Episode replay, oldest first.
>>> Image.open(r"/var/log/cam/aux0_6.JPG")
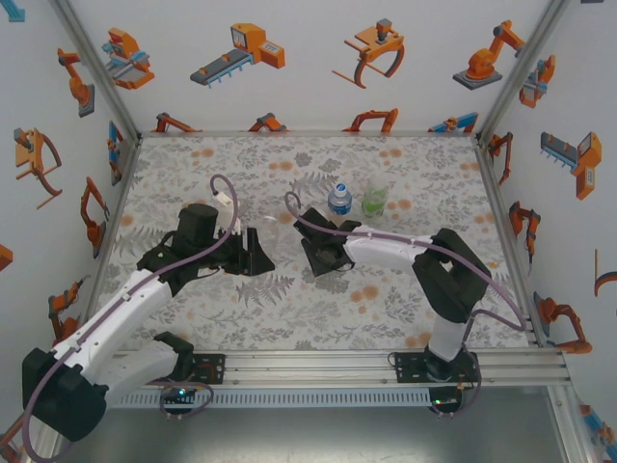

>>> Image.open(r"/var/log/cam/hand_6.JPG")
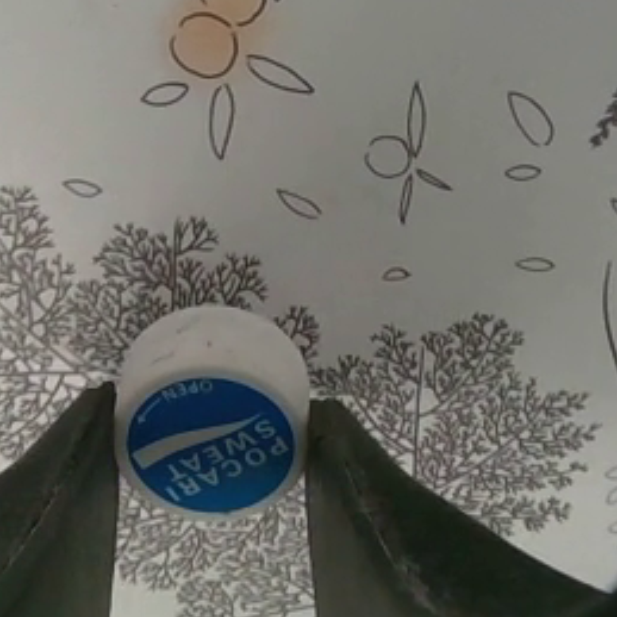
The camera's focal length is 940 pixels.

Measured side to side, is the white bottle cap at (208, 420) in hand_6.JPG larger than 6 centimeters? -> no
